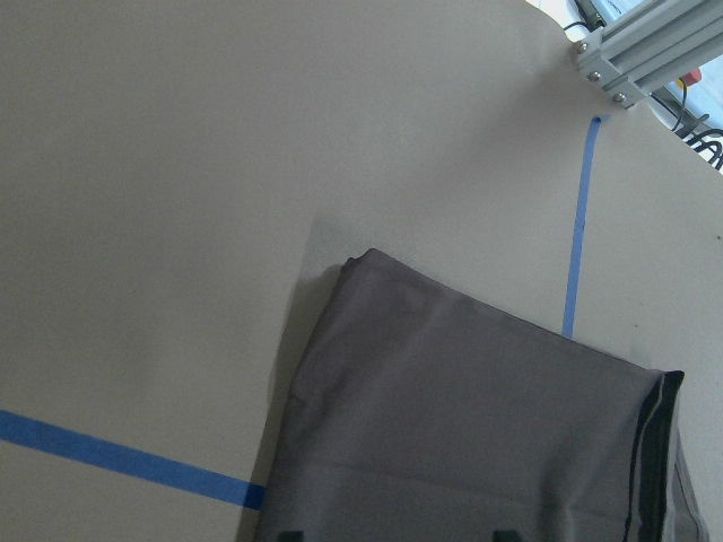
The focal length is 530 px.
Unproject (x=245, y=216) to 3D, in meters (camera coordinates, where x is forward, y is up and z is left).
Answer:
(0.265, 0.029, 0.059)

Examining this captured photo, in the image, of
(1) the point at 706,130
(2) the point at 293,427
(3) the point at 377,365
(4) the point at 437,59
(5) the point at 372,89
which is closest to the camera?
(2) the point at 293,427

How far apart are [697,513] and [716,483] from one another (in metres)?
0.040

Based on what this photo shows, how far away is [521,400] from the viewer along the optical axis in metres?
0.329

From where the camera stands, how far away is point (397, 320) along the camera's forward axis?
0.970 feet

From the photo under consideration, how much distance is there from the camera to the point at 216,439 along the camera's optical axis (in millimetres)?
234

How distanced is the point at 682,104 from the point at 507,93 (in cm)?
34.8

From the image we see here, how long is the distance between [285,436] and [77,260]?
121 millimetres

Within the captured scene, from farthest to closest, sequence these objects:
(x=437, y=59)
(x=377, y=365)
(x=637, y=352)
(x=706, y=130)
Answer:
1. (x=706, y=130)
2. (x=637, y=352)
3. (x=437, y=59)
4. (x=377, y=365)

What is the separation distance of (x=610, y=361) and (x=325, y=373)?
229 millimetres

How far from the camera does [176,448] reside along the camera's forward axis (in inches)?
8.87

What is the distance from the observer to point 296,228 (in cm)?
27.8

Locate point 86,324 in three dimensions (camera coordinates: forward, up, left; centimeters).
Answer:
(21.9, -2.1, 11.5)

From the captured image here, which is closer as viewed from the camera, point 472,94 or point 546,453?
point 546,453

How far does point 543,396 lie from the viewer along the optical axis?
340 mm

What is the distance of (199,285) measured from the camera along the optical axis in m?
0.246

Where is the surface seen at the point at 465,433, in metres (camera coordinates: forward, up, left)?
(0.302, -0.092, -0.060)

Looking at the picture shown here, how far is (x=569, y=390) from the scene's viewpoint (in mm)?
353

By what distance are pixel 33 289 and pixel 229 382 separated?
0.090m

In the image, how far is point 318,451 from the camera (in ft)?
0.835

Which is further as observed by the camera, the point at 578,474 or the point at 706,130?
the point at 706,130

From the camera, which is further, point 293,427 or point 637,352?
point 637,352

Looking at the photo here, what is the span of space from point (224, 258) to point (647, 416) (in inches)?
12.79
